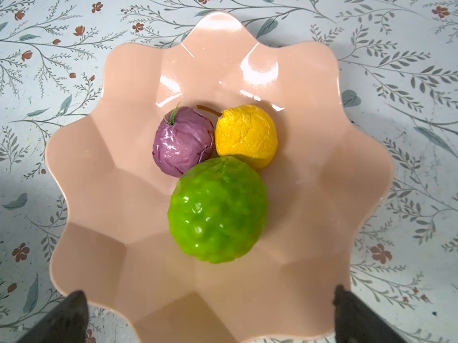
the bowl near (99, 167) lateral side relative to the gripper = left
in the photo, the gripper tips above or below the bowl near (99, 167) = below
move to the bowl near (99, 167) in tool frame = left 9.7 cm, down 3.4 cm and forward 14.9 cm
